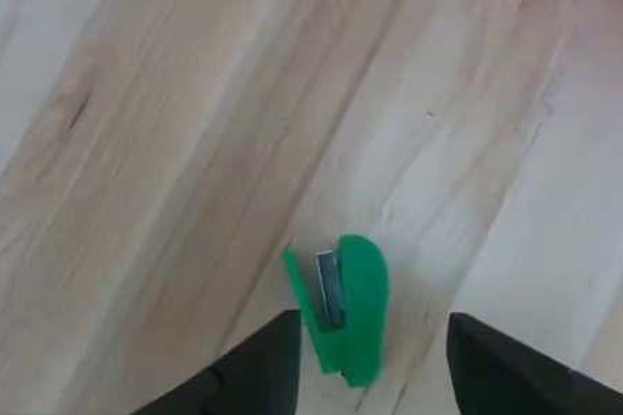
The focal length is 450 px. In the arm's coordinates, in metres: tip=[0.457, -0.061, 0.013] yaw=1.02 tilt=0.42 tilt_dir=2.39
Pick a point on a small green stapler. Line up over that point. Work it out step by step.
Small green stapler: pixel (342, 307)
Where the gripper would land: (370, 325)
Offset right in the image: about -0.007 m
Offset up in the image: about 0.005 m
Image right, in the arm's axes = (cos(yaw), sin(yaw)) = (cos(1.02), sin(1.02)) = (0.523, 0.852)
Image up, in the arm's axes = (-sin(yaw), cos(yaw)) = (-0.852, 0.523)
Move = offset right * image right + offset up * image up = -0.007 * (0.523, 0.852) + 0.005 * (-0.852, 0.523) = (-0.008, -0.003) m
Target = tip + move = (0.457, -0.061) + (-0.008, -0.003) = (0.449, -0.064) m
Distance to move = sqrt((-0.008)^2 + (-0.003)^2) = 0.009 m
Lined up already (within 0.02 m)? 0.009 < 0.02, so yes
